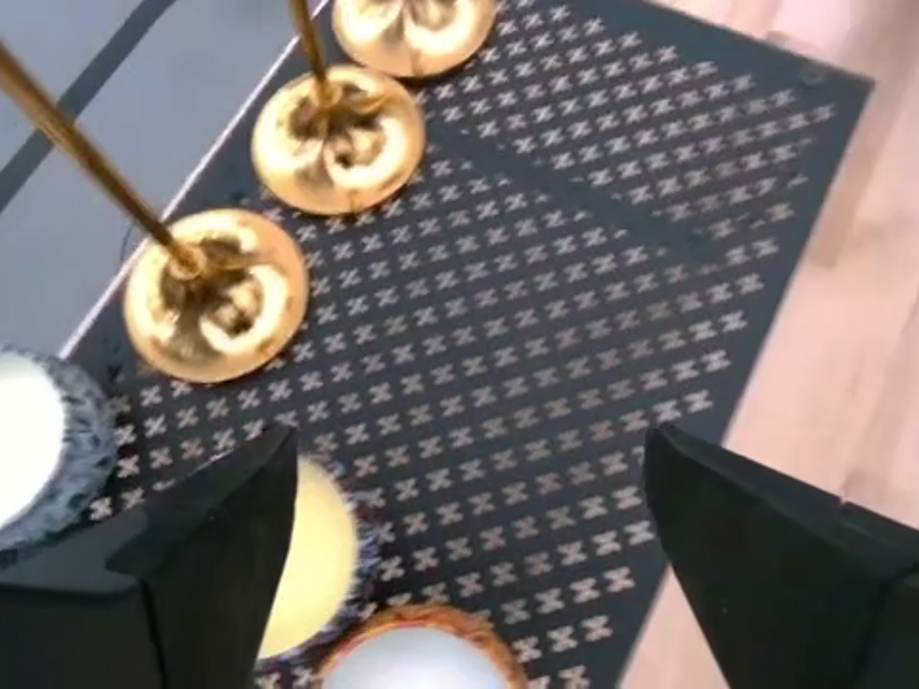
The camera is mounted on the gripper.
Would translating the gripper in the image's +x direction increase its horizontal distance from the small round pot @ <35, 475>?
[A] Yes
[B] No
A
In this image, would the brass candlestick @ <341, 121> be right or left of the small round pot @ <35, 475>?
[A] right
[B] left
A
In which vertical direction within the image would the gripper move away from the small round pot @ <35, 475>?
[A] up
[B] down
A
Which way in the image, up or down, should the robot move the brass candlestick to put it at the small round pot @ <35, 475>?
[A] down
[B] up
A
